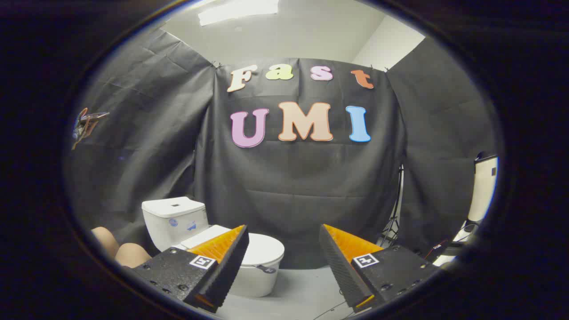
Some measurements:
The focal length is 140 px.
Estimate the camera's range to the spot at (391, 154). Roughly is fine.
0.80 metres
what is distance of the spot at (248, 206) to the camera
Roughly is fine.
0.84 metres
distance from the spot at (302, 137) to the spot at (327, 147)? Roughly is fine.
0.17 metres
